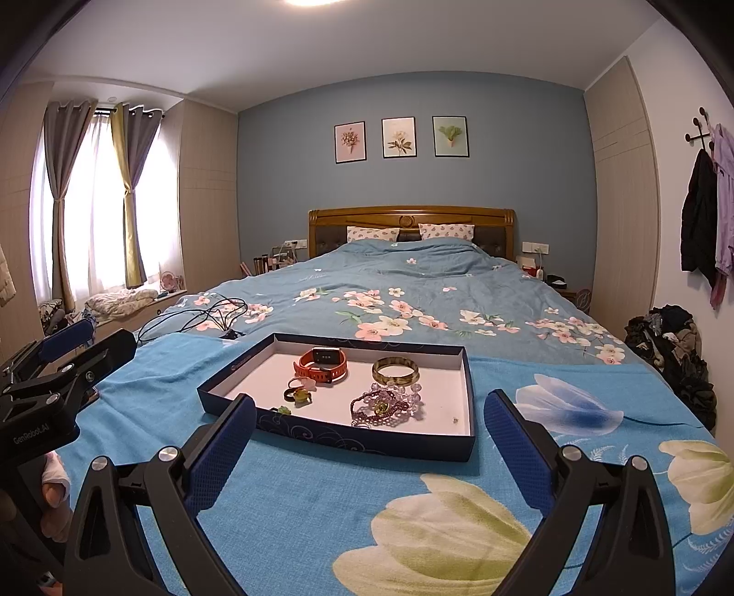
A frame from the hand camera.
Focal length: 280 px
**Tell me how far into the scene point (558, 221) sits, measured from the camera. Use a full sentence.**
Looking through the camera, point (558, 221) is about 1.93 meters away.

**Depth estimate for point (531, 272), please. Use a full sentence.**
The distance between the lens and point (531, 272) is 2.01 meters.

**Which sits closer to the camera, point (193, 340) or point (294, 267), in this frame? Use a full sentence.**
Out of point (193, 340) and point (294, 267), closest to the camera is point (193, 340).

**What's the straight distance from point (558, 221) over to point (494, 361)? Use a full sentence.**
distance from point (558, 221) to point (494, 361) is roughly 2.31 meters

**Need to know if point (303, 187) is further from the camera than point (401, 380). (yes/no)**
yes

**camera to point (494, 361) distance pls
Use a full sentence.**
The range from the camera to point (494, 361) is 0.38 meters.

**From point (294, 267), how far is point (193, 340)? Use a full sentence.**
Point (294, 267) and point (193, 340) sit about 1.36 meters from each other.

